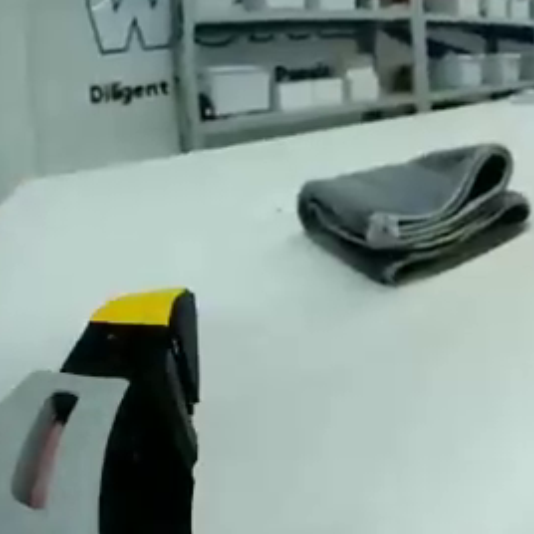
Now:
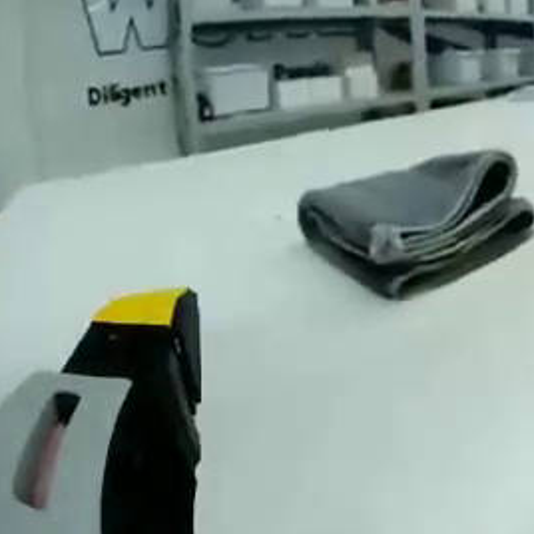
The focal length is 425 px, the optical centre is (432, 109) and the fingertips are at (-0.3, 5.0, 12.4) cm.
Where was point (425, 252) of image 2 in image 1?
[421, 239]
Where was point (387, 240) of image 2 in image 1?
[384, 227]
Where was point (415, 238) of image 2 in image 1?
[412, 226]
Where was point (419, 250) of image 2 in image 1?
[415, 237]
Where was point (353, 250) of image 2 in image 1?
[350, 237]
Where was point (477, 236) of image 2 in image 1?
[473, 225]
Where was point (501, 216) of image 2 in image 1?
[496, 207]
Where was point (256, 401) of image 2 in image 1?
[253, 394]
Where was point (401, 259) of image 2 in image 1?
[397, 245]
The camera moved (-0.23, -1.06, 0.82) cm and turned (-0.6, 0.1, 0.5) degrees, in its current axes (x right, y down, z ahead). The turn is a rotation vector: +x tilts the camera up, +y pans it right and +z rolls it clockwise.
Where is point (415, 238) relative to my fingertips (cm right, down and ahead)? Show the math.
Same point in image 1: (412, 226)
Lens distortion: small
With the camera's turn undone = (412, 226) rotated by (0.6, -0.1, -0.5) degrees = (412, 221)
Parallax in y = 221 - 238 = -17 px
Pixels from centre = 221 - 109 = 112 px
Depth = (focal length · move down - pixels from centre · move ahead) / parallax = (425 · (-1.06) - 112 · 0.82) / (-17) = (-450.5 - 91.84) / (-17) = -542.34 / (-17) = 31.9 cm
Right of the camera ≈ -1.3 cm
Down from the camera ≈ 9.9 cm
Offset = (right, down, depth) - fingertips = (-1.3, 9.9, 31.9) - (-0.3, 5.0, 12.4) = (-1.0, 4.9, 19.5) cm
Would the fingertips close on that exact spot? no
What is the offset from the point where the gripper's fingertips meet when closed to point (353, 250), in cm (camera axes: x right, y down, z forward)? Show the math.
Same point in image 1: (350, 237)
Lens distortion: too large to triangulate
Depth by eye ≈ 33.5 cm
Right of the camera ≈ -6.5 cm
Down from the camera ≈ 11.6 cm
Offset = (right, down, depth) - fingertips = (-6.5, 11.6, 33.5) - (-0.3, 5.0, 12.4) = (-6.2, 6.6, 21.1) cm
Would the fingertips close on that exact spot? no
